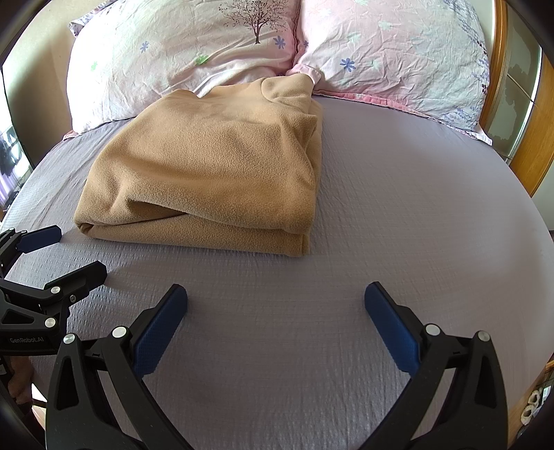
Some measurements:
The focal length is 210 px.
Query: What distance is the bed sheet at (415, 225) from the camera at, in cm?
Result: approximately 15.0 cm
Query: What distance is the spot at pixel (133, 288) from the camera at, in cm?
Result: approximately 11.7 cm
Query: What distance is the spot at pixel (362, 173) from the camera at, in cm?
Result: approximately 18.9 cm
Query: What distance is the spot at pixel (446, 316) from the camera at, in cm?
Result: approximately 10.2 cm
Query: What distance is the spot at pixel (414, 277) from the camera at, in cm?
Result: approximately 12.3 cm
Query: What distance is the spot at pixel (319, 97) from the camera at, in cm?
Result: approximately 32.5 cm
